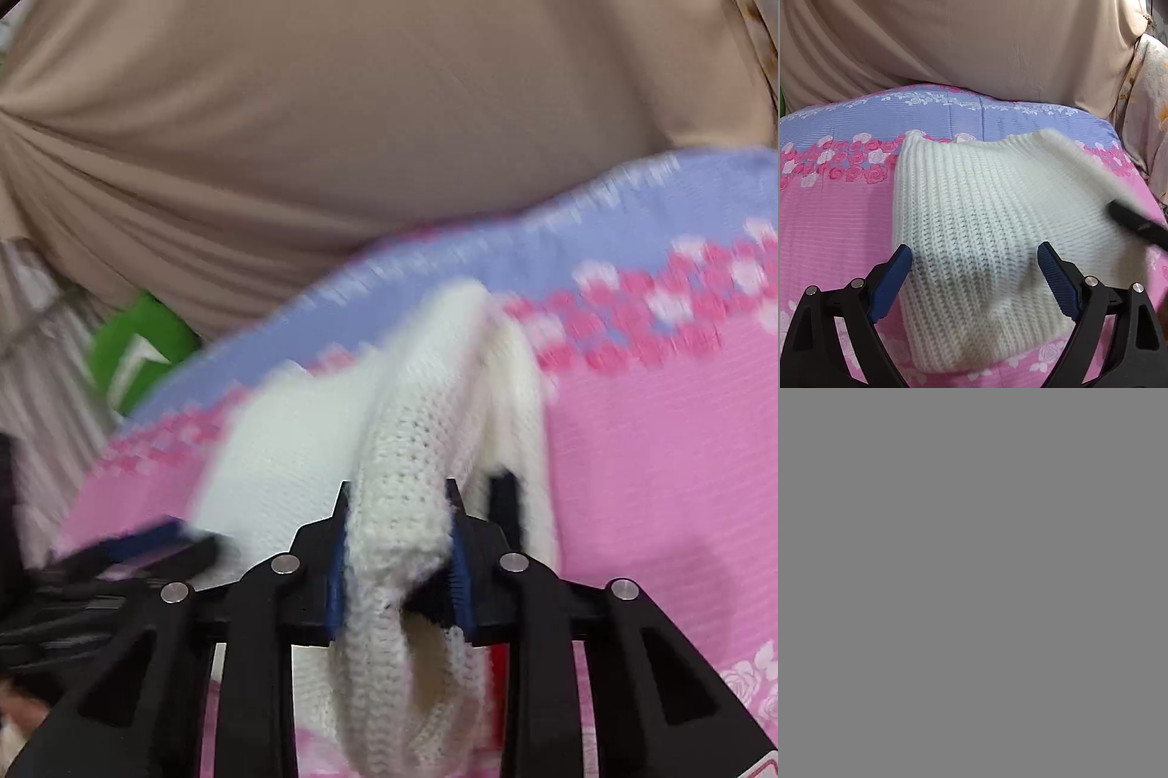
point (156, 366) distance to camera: 80.3 cm.
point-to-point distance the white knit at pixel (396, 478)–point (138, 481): 59.4 cm.
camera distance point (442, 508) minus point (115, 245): -53.3 cm.
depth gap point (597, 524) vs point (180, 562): 2.2 cm.
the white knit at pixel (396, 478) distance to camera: 10.3 cm.
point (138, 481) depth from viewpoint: 50.1 cm.
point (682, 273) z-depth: 22.2 cm.
